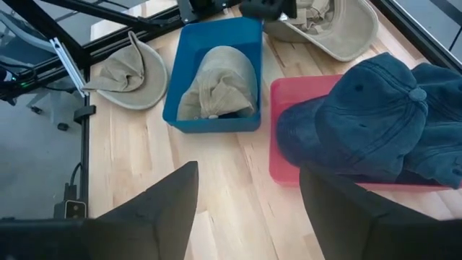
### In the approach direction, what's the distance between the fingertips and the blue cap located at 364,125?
7.7 in.

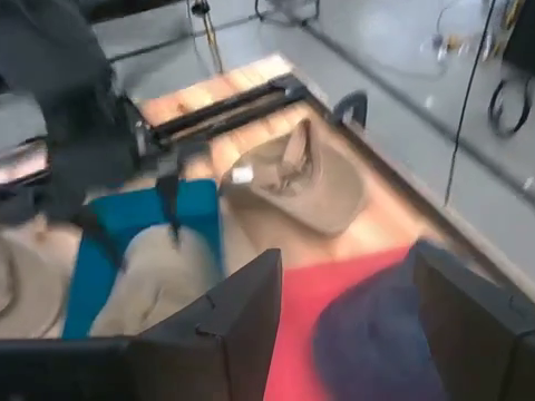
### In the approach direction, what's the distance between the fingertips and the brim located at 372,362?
8.3 in.

